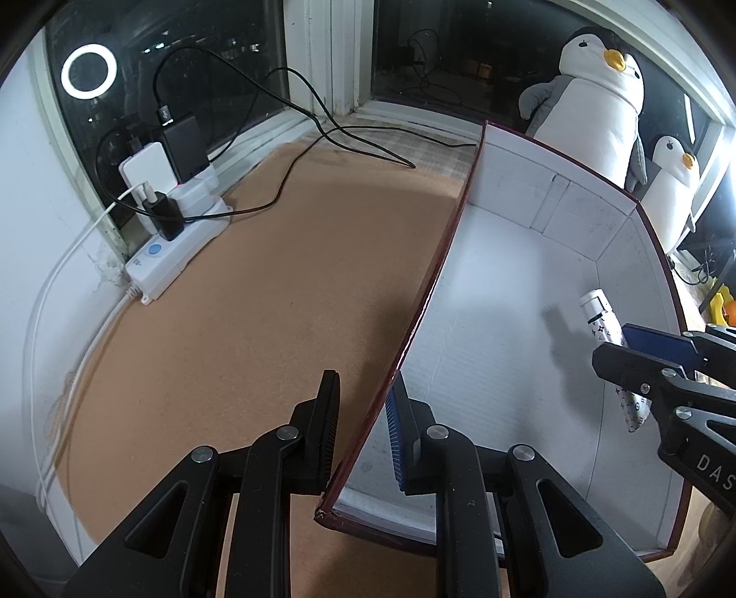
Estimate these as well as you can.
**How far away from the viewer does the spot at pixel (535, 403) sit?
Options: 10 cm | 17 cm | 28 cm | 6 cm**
17 cm

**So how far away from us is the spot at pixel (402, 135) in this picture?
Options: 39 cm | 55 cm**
39 cm

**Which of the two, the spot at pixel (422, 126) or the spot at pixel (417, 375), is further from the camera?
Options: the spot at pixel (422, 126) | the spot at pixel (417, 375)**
the spot at pixel (422, 126)

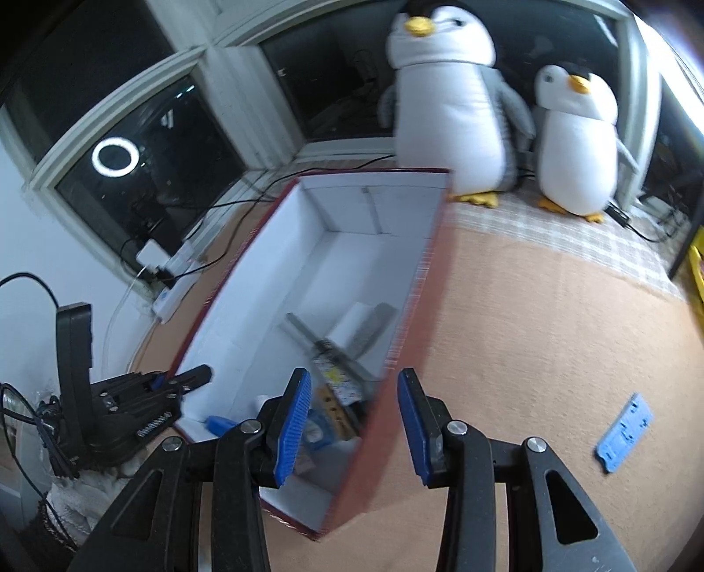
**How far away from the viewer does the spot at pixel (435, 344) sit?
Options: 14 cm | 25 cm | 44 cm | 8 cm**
25 cm

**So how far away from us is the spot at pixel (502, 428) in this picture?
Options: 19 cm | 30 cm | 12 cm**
19 cm

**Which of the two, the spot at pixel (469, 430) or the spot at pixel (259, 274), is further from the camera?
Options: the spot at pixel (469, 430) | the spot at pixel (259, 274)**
the spot at pixel (259, 274)

